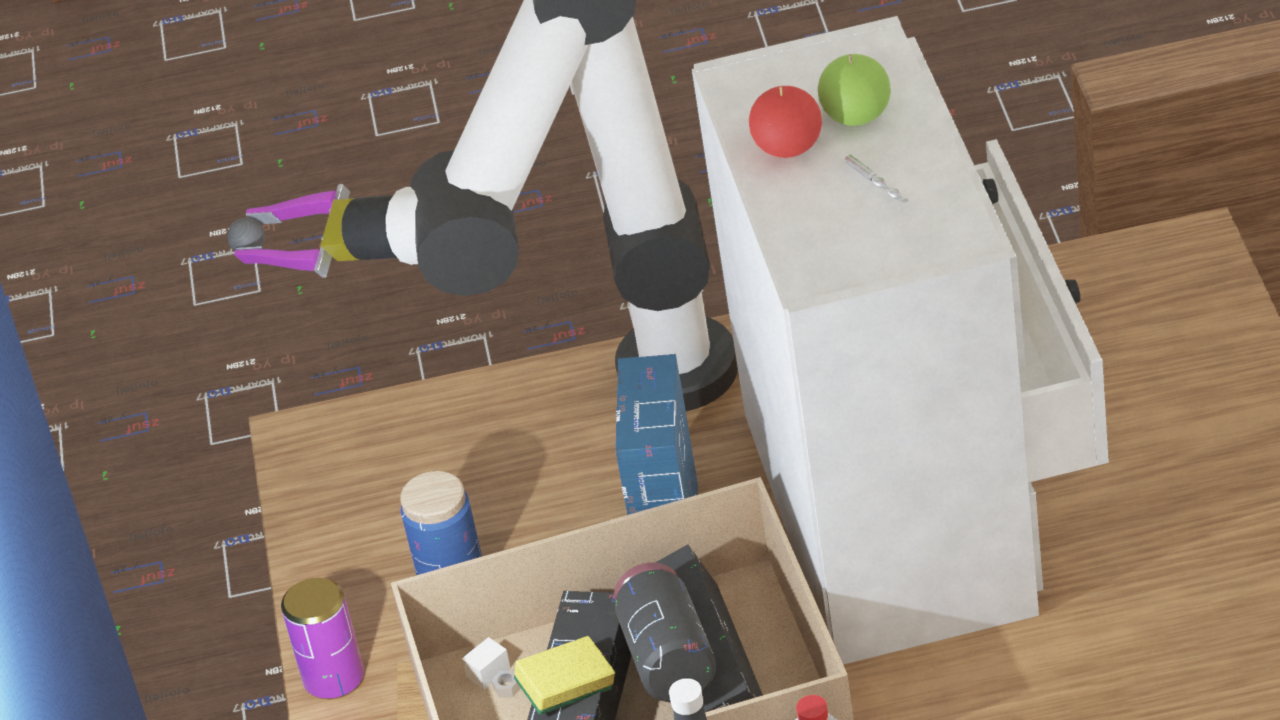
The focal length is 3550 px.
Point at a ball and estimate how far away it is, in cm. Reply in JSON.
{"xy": [245, 234], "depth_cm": 379.3}
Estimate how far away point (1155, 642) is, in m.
3.623
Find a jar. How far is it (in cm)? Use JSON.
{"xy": [662, 629], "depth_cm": 349.1}
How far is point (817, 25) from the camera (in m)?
6.004
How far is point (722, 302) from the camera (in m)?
5.512
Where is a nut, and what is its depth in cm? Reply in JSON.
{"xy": [503, 679], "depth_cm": 369.1}
